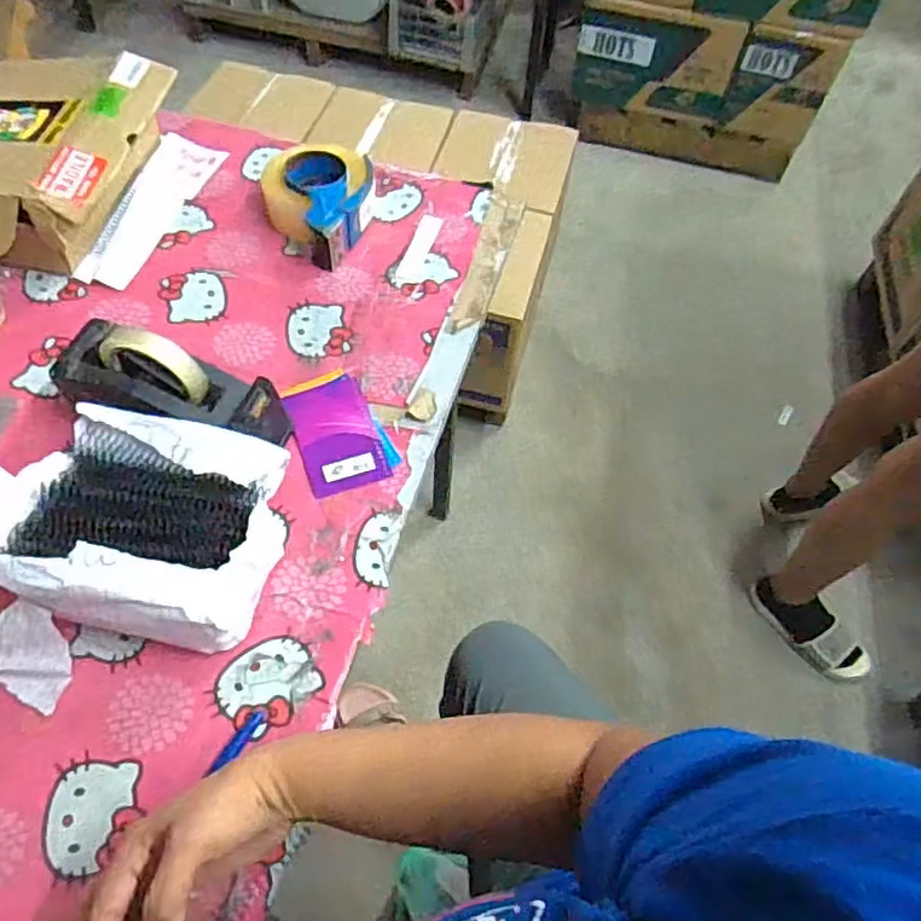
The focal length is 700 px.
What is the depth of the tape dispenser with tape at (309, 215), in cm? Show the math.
Opposite edges: (322, 145), (322, 269)
Physical span ≈ 15.5 cm
Apparent span = 269 − 145 = 124 px
Distance from the camera = focal length × physical span ÷ apparent span = 700 × 15.5 ÷ 124 = 87.5 cm
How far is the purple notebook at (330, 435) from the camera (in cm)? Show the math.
Opposite edges: (318, 379), (355, 489)
Physical span ≈ 12.1 cm
Apparent span = √((355 − 318)² + (489 − 379)²) = 116 px
Distance from the camera = focal length × physical span ÷ apparent span = 700 × 12.1 ÷ 116 = 73.0 cm
